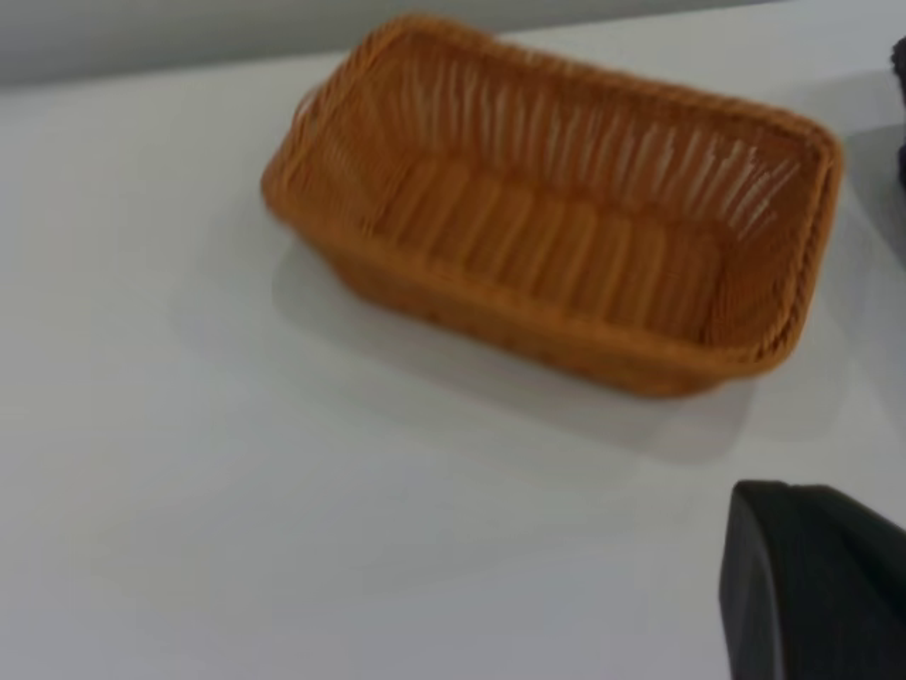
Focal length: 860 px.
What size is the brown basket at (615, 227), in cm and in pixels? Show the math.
Physical size ≈ 29.9 cm
Opposite edges: (287, 136), (814, 280)
Size in pixels = √((814 − 287)² + (280 − 136)²) = 546 px
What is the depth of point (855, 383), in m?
0.52
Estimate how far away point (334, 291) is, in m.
0.55
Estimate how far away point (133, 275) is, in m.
0.56
